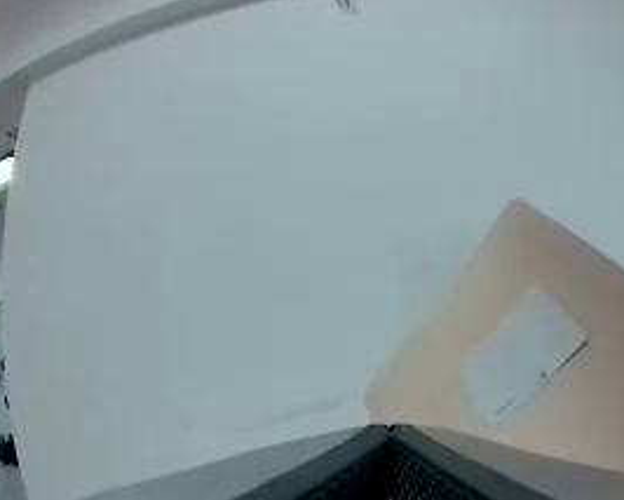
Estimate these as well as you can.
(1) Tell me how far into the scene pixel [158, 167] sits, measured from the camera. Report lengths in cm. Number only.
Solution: 79.4
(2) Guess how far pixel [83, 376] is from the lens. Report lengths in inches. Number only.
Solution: 26.5
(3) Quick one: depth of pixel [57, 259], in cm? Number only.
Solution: 76.1
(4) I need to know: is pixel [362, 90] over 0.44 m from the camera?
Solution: yes
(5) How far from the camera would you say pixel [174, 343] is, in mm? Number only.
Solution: 668
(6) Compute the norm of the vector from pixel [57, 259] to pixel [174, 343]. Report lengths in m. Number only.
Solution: 0.371
